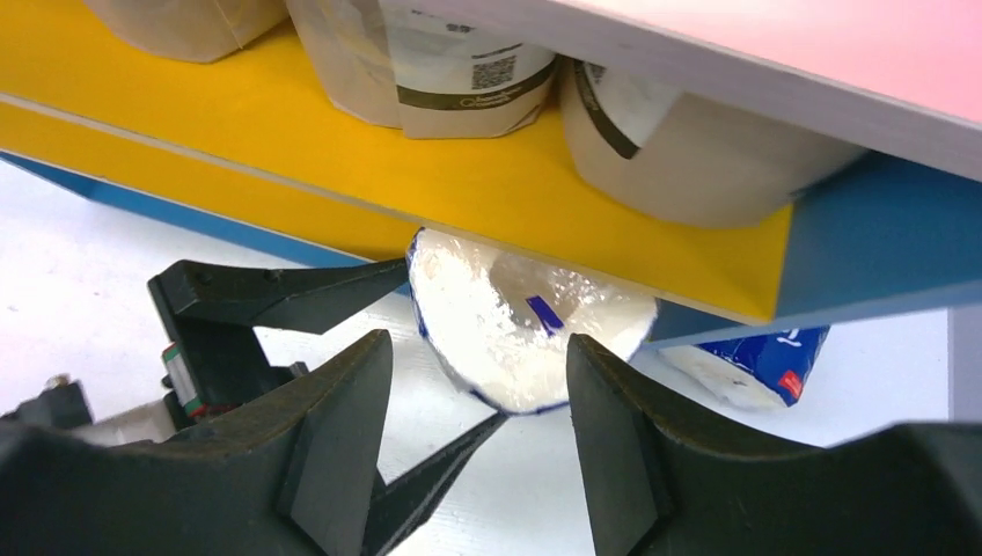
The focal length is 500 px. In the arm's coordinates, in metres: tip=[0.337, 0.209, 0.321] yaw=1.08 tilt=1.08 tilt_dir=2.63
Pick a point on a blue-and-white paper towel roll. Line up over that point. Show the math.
Blue-and-white paper towel roll: at (503, 304)
Going straight down, the gripper lands at: (472, 350)
Offset right in the picture ≈ 0.013 m
Offset up in the picture ≈ 0.020 m
Picture right, in the arm's axes = (cos(yaw), sin(yaw)) = (cos(1.08), sin(1.08)) = (0.471, 0.882)
Picture up, in the arm's axes = (-sin(yaw), cos(yaw)) = (-0.882, 0.471)
Move = offset right · picture right + offset up · picture up = 0.013 · (0.471, 0.882) + 0.020 · (-0.882, 0.471) = (-0.012, 0.021) m
New position = tip + move = (0.337, 0.209) + (-0.012, 0.021) = (0.325, 0.230) m
Distance to move = √((-0.012)² + 0.021²) = 0.024 m
Already lined up (within 0.02 m)? 0.024 ≥ 0.02, so no
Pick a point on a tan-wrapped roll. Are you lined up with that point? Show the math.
Tan-wrapped roll: at (697, 161)
Going straight down, the gripper lands at: (472, 350)
Offset right in the picture ≈ 0.068 m
Offset up in the picture ≈ 0.055 m
Picture right, in the arm's axes = (cos(yaw), sin(yaw)) = (cos(1.08), sin(1.08)) = (0.471, 0.882)
Picture up, in the arm's axes = (-sin(yaw), cos(yaw)) = (-0.882, 0.471)
Move = offset right · picture right + offset up · picture up = 0.068 · (0.471, 0.882) + 0.055 · (-0.882, 0.471) = (-0.016, 0.086) m
New position = tip + move = (0.337, 0.209) + (-0.016, 0.086) = (0.321, 0.295) m
Distance to move = √((-0.016)² + 0.086²) = 0.087 m
Lined up (within 0.02 m)? 0.087 ≥ 0.02, so no
